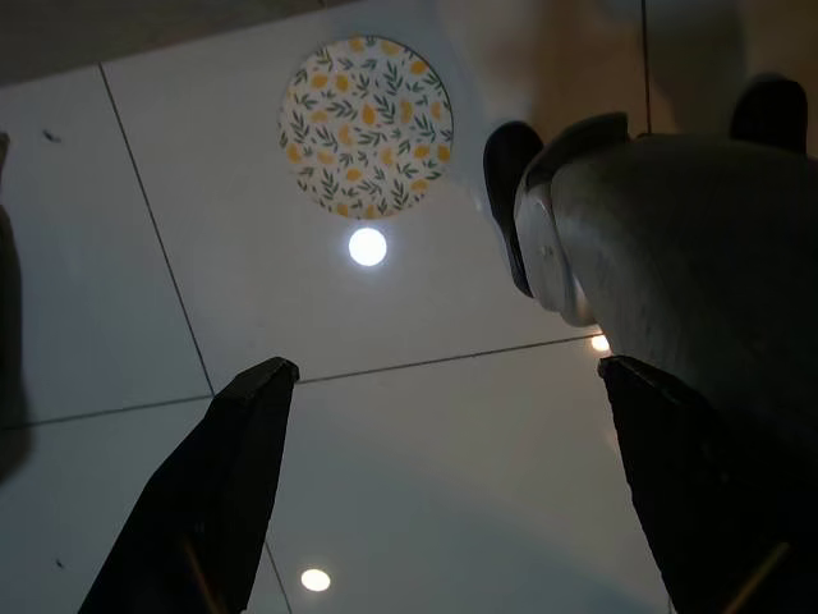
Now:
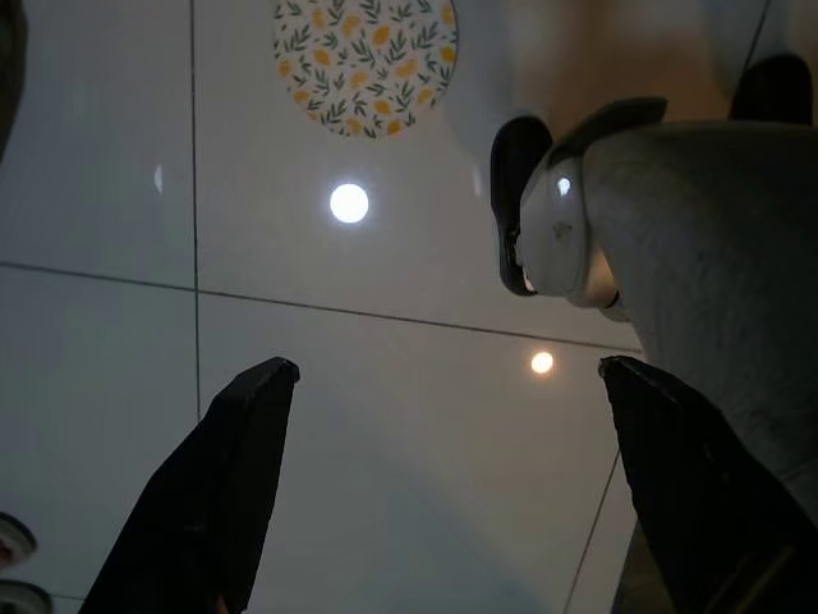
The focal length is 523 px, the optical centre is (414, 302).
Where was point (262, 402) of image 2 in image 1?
on the gripper
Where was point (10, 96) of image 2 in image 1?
[6, 279]
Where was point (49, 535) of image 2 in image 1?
out of view
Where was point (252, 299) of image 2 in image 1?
hidden
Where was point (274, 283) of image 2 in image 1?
hidden
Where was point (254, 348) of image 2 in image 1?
hidden
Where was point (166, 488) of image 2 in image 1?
on the gripper
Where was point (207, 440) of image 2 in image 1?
on the gripper
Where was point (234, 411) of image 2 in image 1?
on the gripper
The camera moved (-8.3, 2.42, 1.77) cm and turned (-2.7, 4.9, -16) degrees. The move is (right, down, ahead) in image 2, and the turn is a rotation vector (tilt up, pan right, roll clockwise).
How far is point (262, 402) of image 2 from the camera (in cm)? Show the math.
Same point in image 1: it moves with the camera, so can't triangulate
Estimated depth ≈ 8.8 cm
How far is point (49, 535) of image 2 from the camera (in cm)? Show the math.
Same point in image 1: out of view, so can't triangulate
Estimated depth ≈ 80.5 cm
